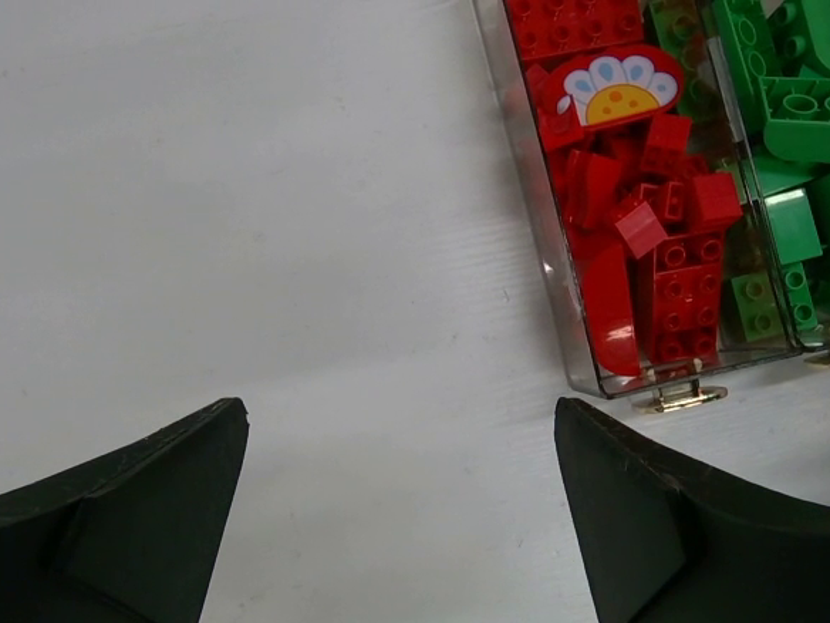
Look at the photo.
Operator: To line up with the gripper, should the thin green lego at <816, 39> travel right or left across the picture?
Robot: left
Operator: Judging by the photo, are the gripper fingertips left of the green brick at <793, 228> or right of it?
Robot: left
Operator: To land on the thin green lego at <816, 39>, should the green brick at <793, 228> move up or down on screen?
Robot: up
